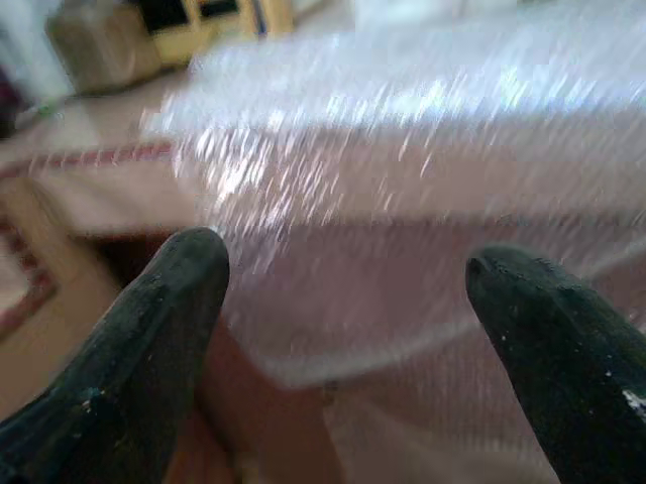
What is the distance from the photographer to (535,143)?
22.8cm

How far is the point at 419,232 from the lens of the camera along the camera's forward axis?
0.285 meters

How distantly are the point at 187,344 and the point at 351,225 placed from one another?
22.6 cm

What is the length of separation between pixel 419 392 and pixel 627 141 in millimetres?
301

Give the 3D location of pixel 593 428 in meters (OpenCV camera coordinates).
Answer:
(0.041, 0.029, 0.061)

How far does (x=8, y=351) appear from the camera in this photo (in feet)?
1.190

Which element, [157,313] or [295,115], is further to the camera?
[295,115]

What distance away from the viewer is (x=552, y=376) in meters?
0.070

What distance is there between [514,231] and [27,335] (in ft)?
1.414

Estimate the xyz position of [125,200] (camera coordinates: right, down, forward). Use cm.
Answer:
(-18.4, -3.8, 37.1)

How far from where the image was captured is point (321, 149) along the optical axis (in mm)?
273

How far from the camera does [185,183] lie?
12.92 inches

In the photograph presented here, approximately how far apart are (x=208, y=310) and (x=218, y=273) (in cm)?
1.0

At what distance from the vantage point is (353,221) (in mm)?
294

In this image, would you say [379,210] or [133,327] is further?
[379,210]

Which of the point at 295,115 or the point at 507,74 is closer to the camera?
the point at 507,74

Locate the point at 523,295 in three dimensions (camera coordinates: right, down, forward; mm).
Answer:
(39, 11, 79)

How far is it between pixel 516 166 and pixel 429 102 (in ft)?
0.214

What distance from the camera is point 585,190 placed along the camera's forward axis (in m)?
0.231

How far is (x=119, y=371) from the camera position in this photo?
58mm

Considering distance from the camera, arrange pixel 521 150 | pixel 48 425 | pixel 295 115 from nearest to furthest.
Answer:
1. pixel 48 425
2. pixel 521 150
3. pixel 295 115

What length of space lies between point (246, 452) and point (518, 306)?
2.773 ft

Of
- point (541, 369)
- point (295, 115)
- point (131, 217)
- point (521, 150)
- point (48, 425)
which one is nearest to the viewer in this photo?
point (48, 425)
